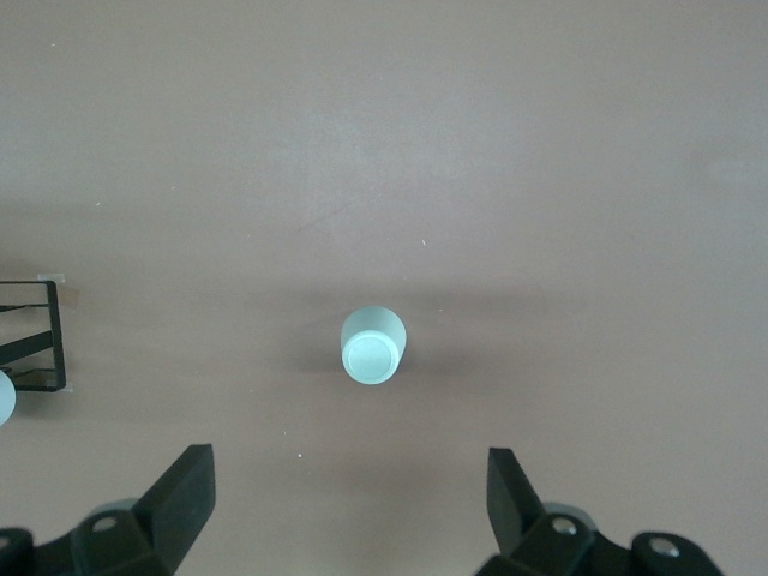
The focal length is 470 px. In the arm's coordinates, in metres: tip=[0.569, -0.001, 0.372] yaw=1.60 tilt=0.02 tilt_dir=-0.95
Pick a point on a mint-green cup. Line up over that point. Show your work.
Mint-green cup: pixel (375, 336)
Where the gripper would land: (379, 300)
Error right in the image ≈ -0.003 m
Error up in the image ≈ -0.023 m
Image right, in the arm's axes = (cos(yaw), sin(yaw)) = (cos(1.60), sin(1.60)) = (-0.029, 1.000)
Image up, in the arm's axes = (-sin(yaw), cos(yaw)) = (-1.000, -0.029)
Move = error right * image right + error up * image up = -0.003 * (-0.029, 1.000) + (-0.023) * (-1.000, -0.029) = (0.023, -0.002) m
New position = tip + move = (0.569, -0.001) + (0.023, -0.002) = (0.592, -0.003) m
Distance to move = sqrt(0.023^2 + (-0.002)^2) = 0.023 m
Lined up already (within 0.02 m)? 0.023 >= 0.02, so no
